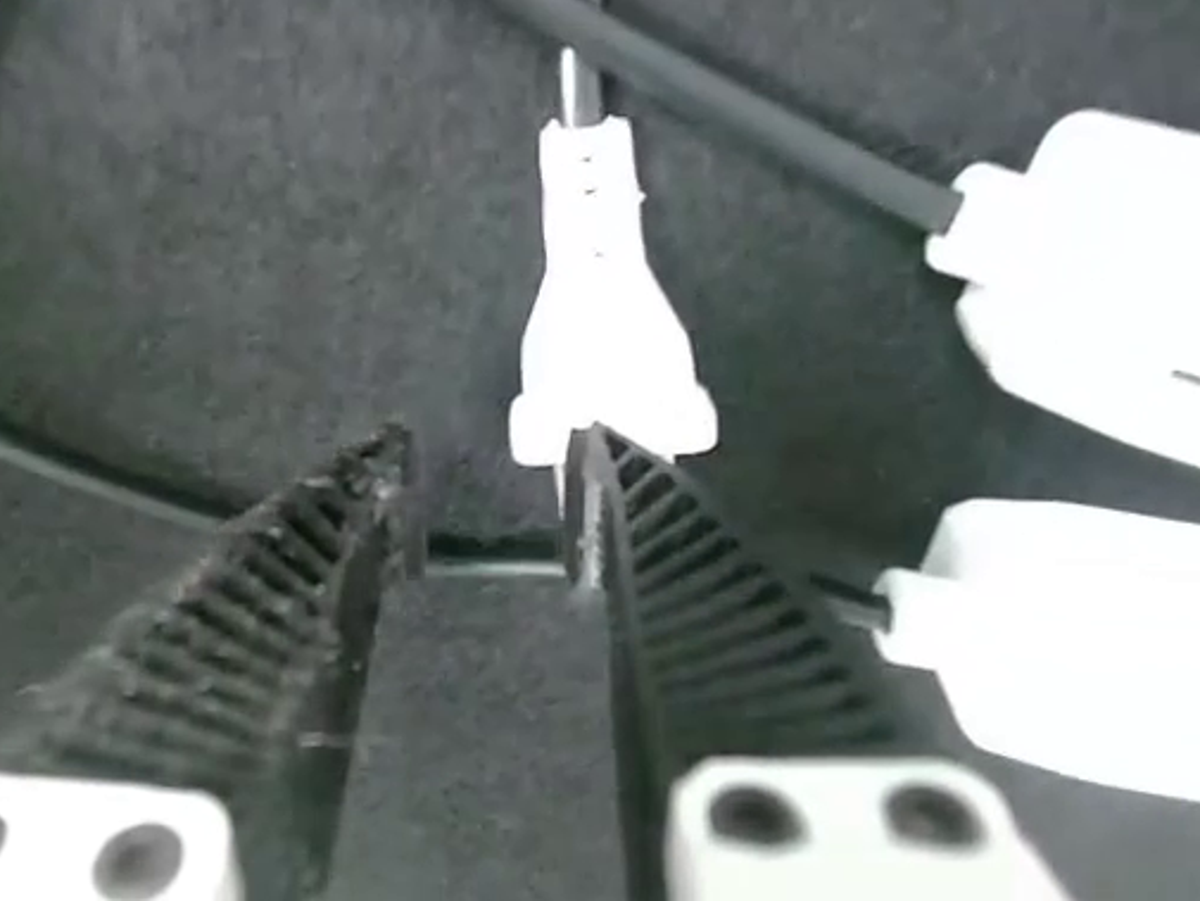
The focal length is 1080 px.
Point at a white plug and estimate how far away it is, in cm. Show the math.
Position in the image: (607, 355)
Endpoints: (589, 126), (614, 429)
Size in pixels = √((614 - 589)² + (429 - 126)²) = 304 px
Real size ≈ 3.6 cm
Depth = focal length × real size / size in pixels = 1080 × 3.6 / 304 = 12.8 cm
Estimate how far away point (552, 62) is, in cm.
11.4
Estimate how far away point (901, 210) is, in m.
0.119
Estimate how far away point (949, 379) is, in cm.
12.7
